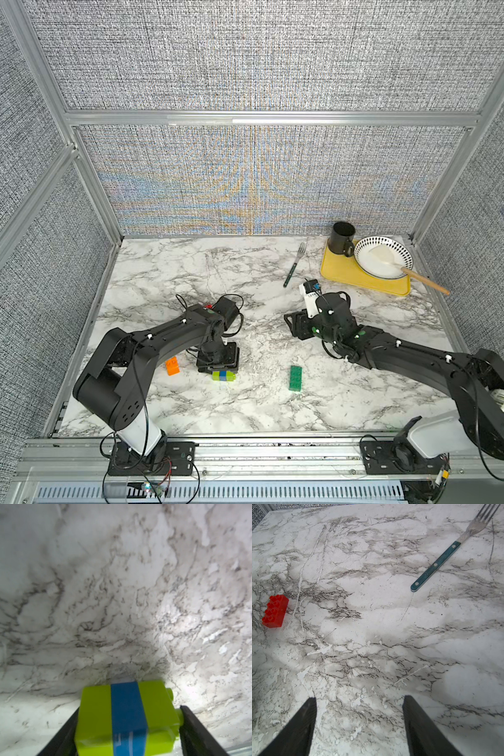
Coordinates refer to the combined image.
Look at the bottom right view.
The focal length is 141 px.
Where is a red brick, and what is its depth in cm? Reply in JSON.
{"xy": [275, 611], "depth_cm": 28.8}
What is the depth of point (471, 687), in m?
0.168
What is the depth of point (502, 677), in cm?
16.5
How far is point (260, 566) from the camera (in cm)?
41.7
